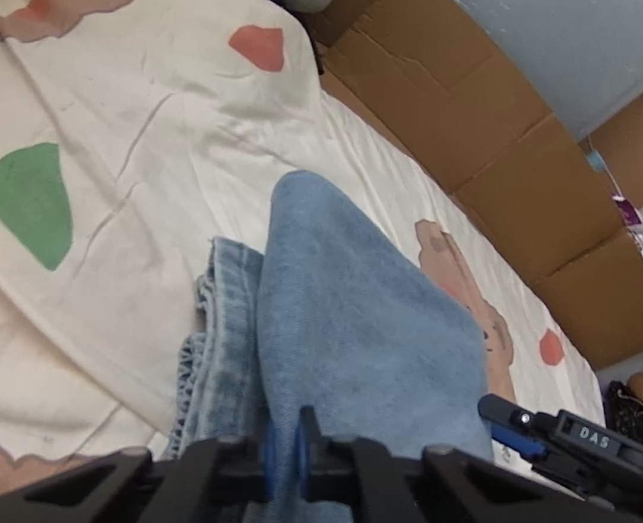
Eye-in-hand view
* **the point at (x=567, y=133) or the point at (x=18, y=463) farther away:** The point at (x=567, y=133)
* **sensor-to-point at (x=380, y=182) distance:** 0.486 m
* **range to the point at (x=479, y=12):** 0.552 m
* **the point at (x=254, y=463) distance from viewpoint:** 0.091 m
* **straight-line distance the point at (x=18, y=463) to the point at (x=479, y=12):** 0.731 m
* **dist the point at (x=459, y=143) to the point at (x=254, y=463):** 0.647 m
